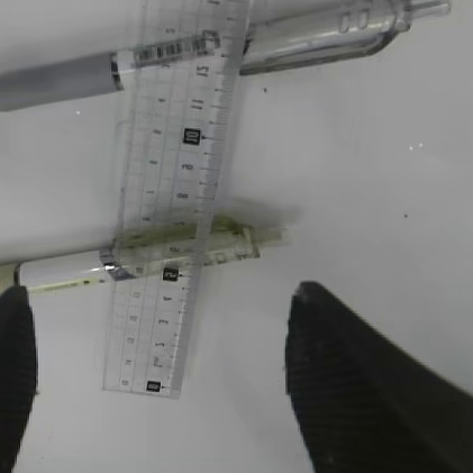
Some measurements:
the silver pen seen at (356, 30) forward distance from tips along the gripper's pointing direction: 5.8 centimetres
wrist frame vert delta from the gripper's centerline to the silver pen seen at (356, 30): up by 4.8 centimetres
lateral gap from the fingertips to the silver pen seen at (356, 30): right by 5.7 centimetres
